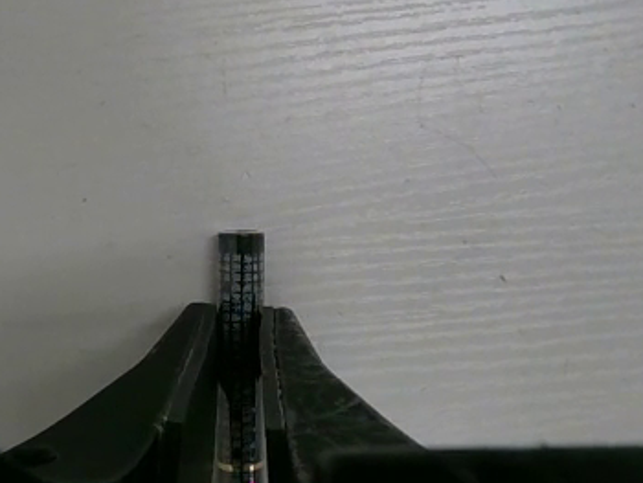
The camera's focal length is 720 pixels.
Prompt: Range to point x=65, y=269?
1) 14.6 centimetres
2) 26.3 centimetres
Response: 1

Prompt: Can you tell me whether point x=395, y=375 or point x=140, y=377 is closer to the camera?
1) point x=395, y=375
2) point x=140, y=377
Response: 2

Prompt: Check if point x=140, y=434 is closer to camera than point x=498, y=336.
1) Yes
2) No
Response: 1

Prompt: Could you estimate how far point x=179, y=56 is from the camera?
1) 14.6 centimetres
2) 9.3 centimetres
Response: 1

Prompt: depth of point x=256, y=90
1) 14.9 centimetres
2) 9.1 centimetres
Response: 1

